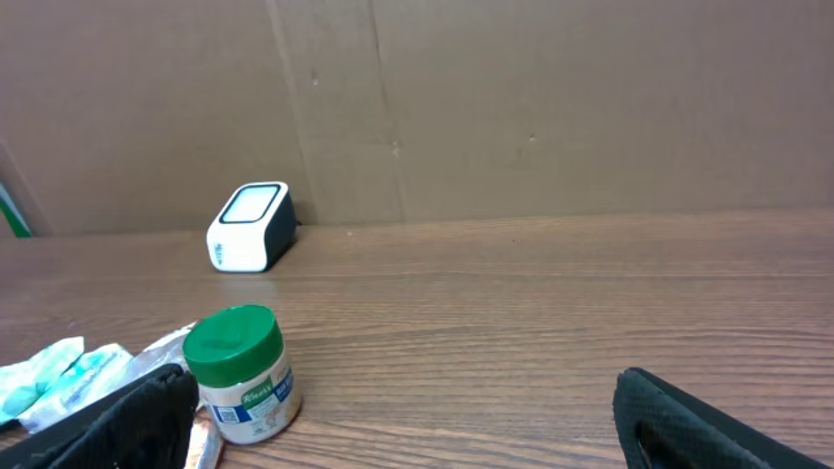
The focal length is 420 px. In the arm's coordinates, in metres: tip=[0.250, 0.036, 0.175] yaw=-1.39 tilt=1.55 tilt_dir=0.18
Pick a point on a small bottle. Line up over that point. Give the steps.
Small bottle: pixel (236, 356)
Going straight down, the gripper lands: below the picture
Offset right in the picture ≈ -0.134 m
Offset up in the picture ≈ 0.146 m
Picture right, in the arm's axes = (cos(yaw), sin(yaw)) = (cos(-1.39), sin(-1.39)) = (0.180, -0.984)
Picture up, in the arm's axes = (-sin(yaw), cos(yaw)) = (0.984, 0.180)
Move = offset right × picture right + offset up × picture up = -0.134 × (0.180, -0.984) + 0.146 × (0.984, 0.180) = (0.120, 0.158) m
Goal = tip + move = (0.250, 0.036) + (0.120, 0.158) = (0.370, 0.194) m
Distance to move = √(0.120² + 0.158²) = 0.198 m
Lined up before the move (within 0.02 m)? 0.198 ≥ 0.02, so no
